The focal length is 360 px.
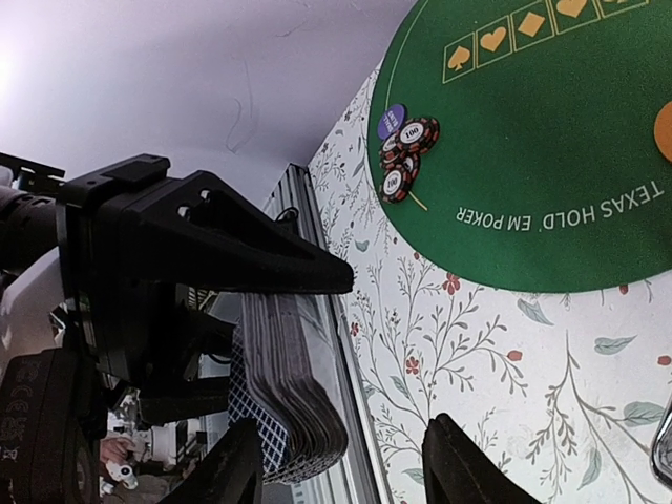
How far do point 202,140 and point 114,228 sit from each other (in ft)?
1.784

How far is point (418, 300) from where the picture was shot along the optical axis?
300 millimetres

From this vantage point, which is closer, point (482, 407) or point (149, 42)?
point (482, 407)

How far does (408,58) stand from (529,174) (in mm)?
259

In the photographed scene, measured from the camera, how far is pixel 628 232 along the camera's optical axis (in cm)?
16.2

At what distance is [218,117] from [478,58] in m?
0.421

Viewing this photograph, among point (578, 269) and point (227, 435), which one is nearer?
point (227, 435)

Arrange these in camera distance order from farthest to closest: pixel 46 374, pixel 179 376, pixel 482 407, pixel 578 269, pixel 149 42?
pixel 149 42 → pixel 482 407 → pixel 578 269 → pixel 179 376 → pixel 46 374

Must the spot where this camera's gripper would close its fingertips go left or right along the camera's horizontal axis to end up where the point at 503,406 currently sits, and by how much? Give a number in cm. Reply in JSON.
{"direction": "right", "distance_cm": 10.9}

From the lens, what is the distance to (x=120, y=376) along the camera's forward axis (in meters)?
0.115

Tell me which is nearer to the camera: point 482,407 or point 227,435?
point 227,435

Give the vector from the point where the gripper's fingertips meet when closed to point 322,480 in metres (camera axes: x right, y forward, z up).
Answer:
(-0.018, 0.241, -0.197)

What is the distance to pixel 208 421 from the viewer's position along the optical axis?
0.705 metres

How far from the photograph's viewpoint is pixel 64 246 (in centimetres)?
9.4

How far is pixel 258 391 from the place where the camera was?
3.30 inches

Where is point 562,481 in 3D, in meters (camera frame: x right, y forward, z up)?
(0.133, 0.152, -0.137)

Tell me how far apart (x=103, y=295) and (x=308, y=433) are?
0.259 ft

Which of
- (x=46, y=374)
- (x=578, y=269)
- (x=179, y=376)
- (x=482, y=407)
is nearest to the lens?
(x=46, y=374)

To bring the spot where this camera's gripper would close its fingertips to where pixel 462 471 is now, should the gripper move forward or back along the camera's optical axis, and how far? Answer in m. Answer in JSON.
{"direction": "back", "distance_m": 0.029}

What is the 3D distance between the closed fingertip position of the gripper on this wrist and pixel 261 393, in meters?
0.028

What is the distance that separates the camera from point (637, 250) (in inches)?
6.09

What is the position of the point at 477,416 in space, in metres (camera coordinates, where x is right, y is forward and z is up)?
(0.097, 0.219, -0.116)

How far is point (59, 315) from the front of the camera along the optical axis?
0.103 metres

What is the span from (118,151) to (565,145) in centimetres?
65.5

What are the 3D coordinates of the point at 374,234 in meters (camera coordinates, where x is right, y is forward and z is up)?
(0.039, 0.377, 0.016)

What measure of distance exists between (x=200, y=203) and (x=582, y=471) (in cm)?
24.0

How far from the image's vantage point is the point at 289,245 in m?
0.134
